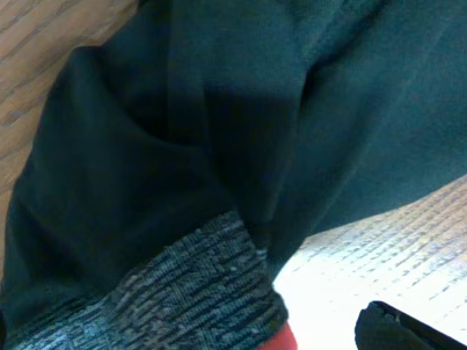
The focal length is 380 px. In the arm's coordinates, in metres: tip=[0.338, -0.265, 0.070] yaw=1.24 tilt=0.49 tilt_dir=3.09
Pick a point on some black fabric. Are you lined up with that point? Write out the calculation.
Black fabric: pixel (290, 101)
Spot straight below the gripper: (183, 315)
Gap right in the image ≈ 0.034 m
Gap up in the image ≈ 0.068 m
Image right, in the arm's axes = (cos(yaw), sin(yaw)) = (cos(1.24), sin(1.24)) = (0.325, 0.946)
Image up, in the arm's axes = (-sin(yaw), cos(yaw)) = (-0.946, 0.325)
Move = gap right · image right + gap up · image up = 0.034 · (0.325, 0.946) + 0.068 · (-0.946, 0.325) = (-0.053, 0.054) m
Target = tip + move = (0.338, -0.265) + (-0.053, 0.054) = (0.285, -0.211) m
Distance to move = √((-0.053)² + 0.054²) = 0.076 m
Lined up (within 0.02 m)? 0.076 ≥ 0.02, so no
